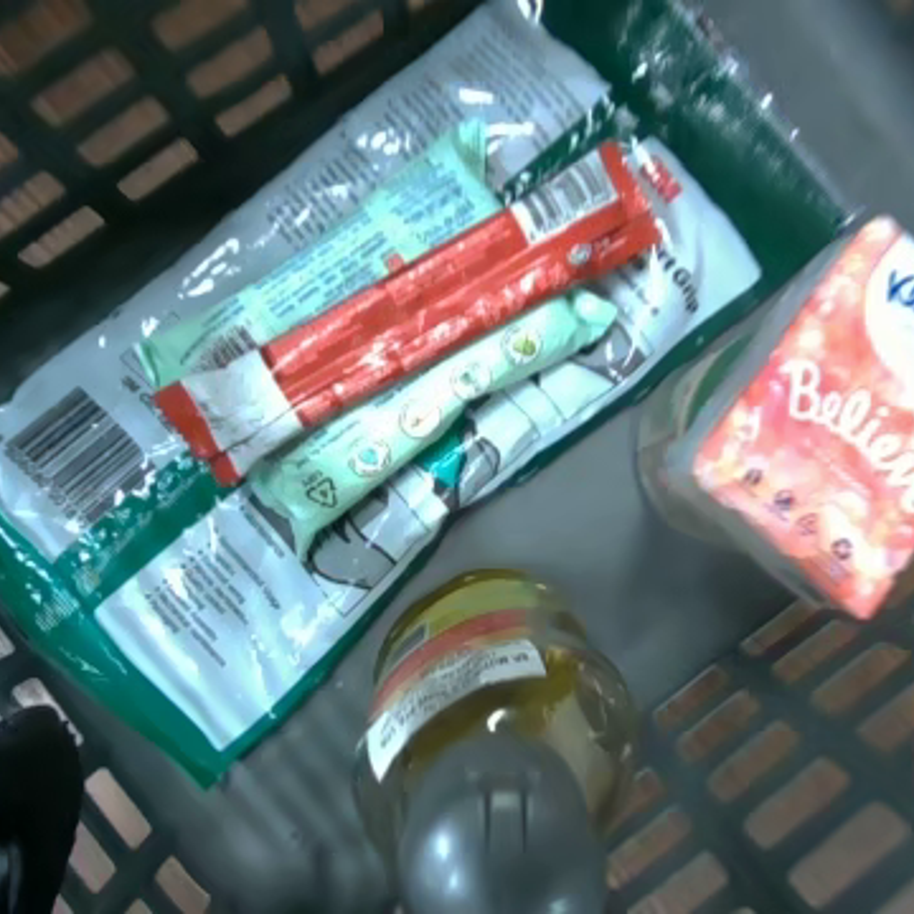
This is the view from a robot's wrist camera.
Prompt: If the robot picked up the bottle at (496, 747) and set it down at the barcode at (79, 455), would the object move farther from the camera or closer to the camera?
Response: Farther.

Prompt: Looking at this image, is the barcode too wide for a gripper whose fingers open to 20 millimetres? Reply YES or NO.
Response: YES.

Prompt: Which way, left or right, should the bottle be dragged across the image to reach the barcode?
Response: Left.

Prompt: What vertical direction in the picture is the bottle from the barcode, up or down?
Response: Down.

